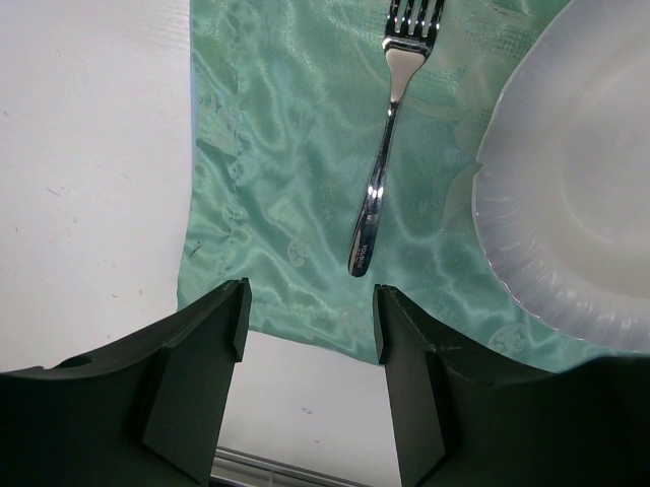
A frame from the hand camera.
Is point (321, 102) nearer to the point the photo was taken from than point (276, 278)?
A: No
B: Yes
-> B
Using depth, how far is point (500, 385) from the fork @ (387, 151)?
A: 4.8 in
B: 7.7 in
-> B
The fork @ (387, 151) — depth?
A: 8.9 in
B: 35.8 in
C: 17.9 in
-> A
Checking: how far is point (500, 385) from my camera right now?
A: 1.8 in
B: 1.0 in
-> A
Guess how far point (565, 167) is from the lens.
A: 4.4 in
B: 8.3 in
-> B
